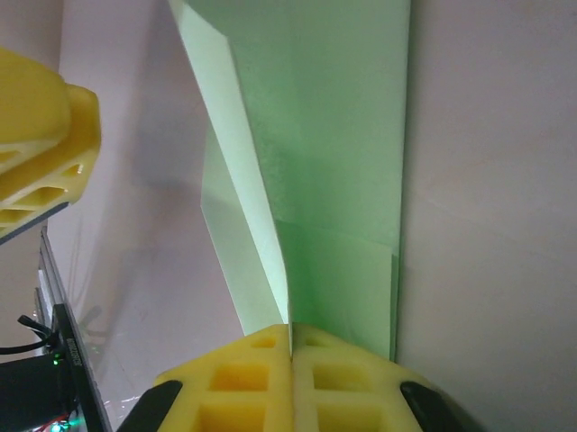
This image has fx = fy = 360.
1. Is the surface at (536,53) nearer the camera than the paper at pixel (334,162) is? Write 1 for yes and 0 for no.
1
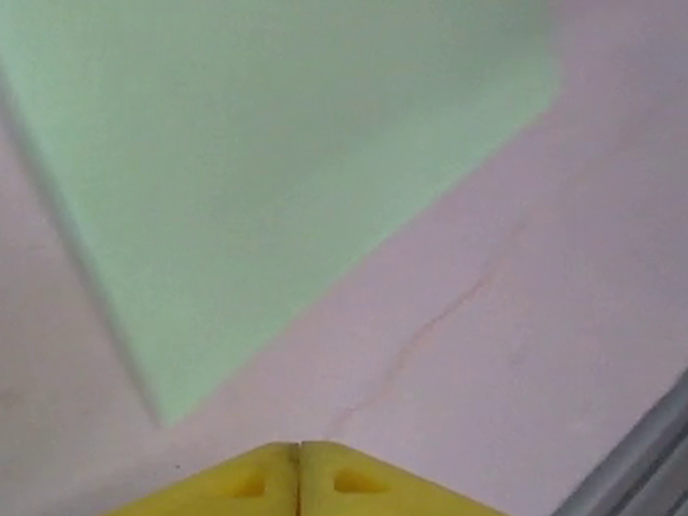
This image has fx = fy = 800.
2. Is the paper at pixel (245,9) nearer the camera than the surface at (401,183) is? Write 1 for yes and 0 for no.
1
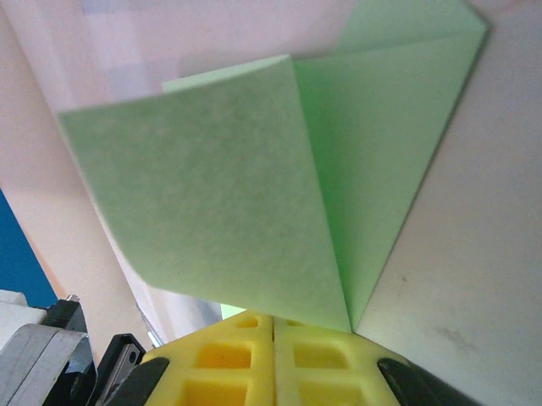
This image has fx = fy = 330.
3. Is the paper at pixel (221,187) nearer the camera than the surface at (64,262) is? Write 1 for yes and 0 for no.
1
